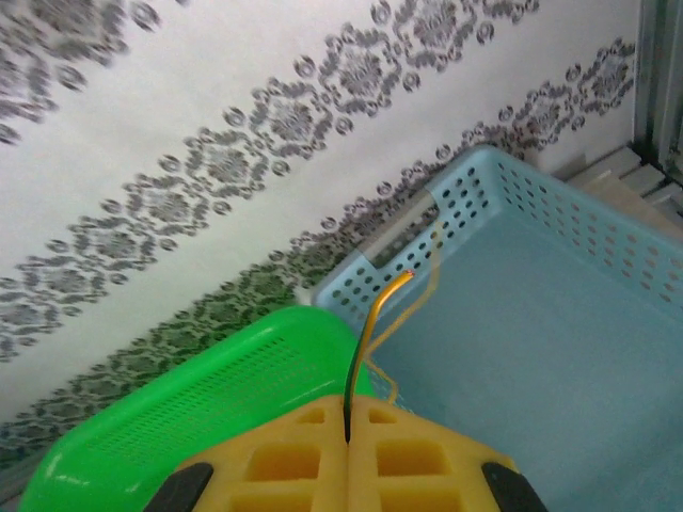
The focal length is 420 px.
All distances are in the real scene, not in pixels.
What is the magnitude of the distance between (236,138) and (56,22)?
11.9 cm

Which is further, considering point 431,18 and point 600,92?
point 600,92

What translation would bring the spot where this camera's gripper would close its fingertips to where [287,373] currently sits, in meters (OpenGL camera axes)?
(-0.052, -0.072, -0.302)

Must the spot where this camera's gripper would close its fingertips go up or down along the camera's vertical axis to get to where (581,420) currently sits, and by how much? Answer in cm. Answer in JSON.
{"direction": "down", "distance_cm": 8.0}

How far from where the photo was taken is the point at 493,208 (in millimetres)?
410

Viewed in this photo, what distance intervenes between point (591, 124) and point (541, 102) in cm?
7.1

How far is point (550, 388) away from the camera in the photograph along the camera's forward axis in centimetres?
31.8

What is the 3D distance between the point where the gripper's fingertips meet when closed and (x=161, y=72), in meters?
0.25

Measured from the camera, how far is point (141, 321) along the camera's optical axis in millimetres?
416

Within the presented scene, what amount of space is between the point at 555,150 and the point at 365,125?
199 mm

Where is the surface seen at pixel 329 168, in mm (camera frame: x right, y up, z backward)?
(-10, 76, -346)

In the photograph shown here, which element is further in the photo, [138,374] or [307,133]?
[138,374]

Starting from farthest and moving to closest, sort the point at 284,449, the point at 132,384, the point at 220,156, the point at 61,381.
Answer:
the point at 132,384 > the point at 61,381 > the point at 220,156 > the point at 284,449

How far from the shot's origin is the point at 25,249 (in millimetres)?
323

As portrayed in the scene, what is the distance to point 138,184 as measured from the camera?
0.31 m

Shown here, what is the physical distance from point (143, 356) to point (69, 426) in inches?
6.46

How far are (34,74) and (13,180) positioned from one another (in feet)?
0.27

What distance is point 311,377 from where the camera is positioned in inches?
15.77

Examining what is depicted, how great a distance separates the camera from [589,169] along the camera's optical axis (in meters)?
0.42

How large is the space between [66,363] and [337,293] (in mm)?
296

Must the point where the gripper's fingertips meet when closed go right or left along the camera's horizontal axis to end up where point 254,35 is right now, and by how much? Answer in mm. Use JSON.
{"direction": "left", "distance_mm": 55}

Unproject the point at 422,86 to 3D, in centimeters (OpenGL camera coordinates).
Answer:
(6.0, 13.0, -31.4)

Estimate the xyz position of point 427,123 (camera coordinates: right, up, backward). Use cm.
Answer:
(6.9, 11.1, -33.9)

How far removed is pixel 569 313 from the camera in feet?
1.11

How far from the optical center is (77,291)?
367 mm

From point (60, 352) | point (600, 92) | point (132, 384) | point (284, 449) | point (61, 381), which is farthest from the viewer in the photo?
point (132, 384)
